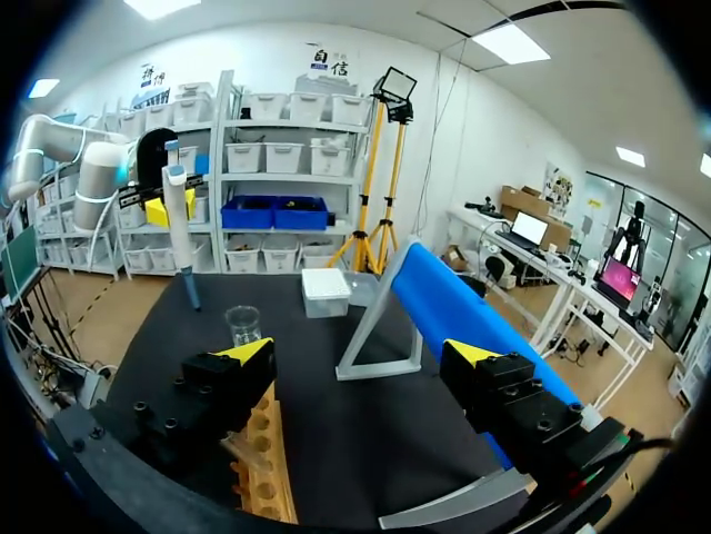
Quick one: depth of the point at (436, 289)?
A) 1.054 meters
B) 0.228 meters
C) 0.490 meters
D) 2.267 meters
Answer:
B
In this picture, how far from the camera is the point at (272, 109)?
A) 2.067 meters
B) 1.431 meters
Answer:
B
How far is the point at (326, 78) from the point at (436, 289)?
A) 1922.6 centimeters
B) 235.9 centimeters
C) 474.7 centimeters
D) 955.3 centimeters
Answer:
B
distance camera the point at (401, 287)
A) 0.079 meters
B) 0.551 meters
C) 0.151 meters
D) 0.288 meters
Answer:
D
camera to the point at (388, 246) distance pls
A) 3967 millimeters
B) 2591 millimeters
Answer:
B
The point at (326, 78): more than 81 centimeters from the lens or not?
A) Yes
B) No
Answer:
A
